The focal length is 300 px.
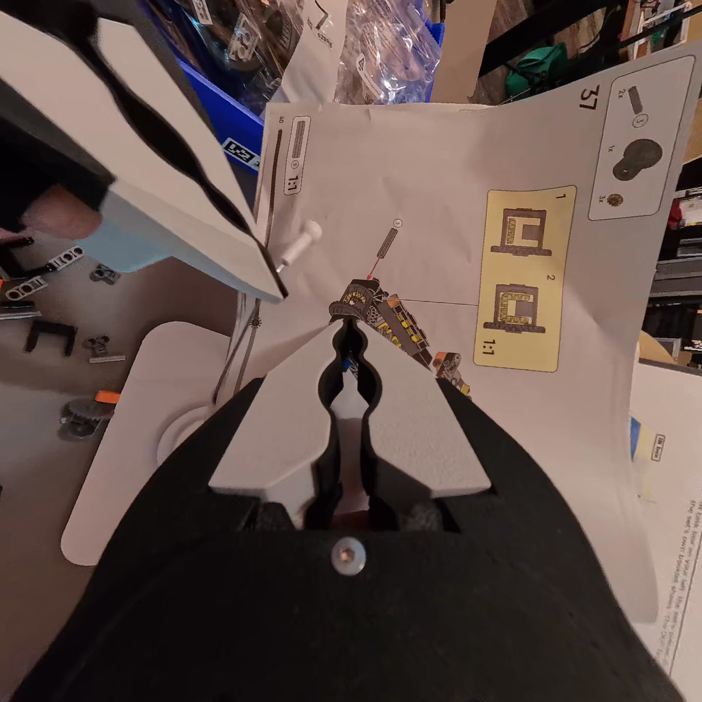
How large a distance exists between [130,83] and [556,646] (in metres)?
0.169

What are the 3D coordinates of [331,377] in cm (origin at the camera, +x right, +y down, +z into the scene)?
(-0.7, 0.9, 10.1)

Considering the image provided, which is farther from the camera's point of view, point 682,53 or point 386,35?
point 386,35

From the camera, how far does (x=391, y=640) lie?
41 millimetres

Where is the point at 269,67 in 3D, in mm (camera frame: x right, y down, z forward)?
(-55, -193, 203)

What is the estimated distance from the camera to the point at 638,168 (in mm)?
128

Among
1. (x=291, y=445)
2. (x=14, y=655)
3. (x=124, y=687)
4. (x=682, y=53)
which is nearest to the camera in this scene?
(x=124, y=687)

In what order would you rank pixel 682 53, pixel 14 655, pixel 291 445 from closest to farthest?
pixel 291 445
pixel 682 53
pixel 14 655

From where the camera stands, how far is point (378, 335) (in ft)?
0.384

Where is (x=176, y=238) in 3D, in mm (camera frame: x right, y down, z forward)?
(-56, -36, 96)

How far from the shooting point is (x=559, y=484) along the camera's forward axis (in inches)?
5.01

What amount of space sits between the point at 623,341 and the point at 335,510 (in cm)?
14.6

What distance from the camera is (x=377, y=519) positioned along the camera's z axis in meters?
0.123

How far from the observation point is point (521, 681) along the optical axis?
38 millimetres

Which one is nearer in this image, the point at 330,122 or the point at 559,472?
the point at 559,472

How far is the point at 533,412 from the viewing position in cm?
13.3

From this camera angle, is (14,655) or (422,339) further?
(14,655)

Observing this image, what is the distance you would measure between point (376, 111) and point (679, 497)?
24.7 cm

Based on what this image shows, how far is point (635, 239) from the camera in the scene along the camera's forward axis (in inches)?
5.09

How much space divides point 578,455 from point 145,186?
189 millimetres

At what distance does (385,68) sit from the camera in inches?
10.67

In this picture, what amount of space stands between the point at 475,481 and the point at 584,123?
170mm

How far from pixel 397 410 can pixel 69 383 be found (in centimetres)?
28.5
